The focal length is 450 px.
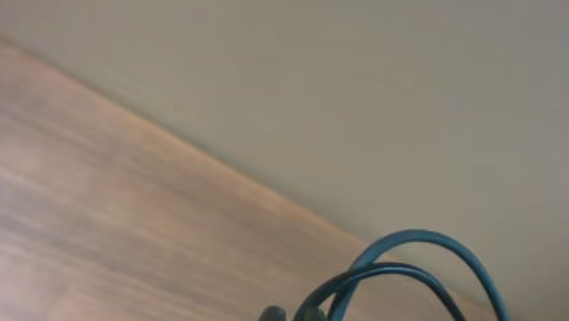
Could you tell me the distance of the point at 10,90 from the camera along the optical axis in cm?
58.7

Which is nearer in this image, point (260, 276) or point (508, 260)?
point (260, 276)

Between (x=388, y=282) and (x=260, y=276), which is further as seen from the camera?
(x=388, y=282)

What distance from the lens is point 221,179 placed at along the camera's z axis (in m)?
0.68

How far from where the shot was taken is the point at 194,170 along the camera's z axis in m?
0.66

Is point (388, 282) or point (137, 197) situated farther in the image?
point (388, 282)

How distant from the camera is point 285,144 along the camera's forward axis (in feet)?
2.21

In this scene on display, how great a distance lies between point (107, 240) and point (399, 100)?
1.326ft

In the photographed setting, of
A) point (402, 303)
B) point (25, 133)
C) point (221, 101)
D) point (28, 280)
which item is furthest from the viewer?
point (402, 303)

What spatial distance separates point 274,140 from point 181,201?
162 mm

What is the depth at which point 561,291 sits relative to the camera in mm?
765

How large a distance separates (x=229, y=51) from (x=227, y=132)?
13.0 centimetres

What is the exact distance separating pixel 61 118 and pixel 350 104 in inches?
15.18

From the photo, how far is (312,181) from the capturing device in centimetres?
70.9

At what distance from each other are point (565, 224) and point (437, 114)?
291mm

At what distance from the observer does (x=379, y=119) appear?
2.029ft

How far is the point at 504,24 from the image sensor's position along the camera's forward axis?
0.51m

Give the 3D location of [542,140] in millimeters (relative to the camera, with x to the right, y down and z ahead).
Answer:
(349, -27, 594)

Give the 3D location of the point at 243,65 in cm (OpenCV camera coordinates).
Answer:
(-5.4, -12.6, 60.4)

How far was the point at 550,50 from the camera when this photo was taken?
1.710 ft

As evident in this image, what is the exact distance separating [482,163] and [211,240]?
0.40 meters

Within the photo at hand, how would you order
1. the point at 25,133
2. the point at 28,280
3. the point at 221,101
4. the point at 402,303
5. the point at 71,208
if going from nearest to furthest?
the point at 28,280 < the point at 71,208 < the point at 25,133 < the point at 221,101 < the point at 402,303

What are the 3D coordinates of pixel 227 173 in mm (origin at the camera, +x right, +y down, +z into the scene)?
(-88, 20, 693)
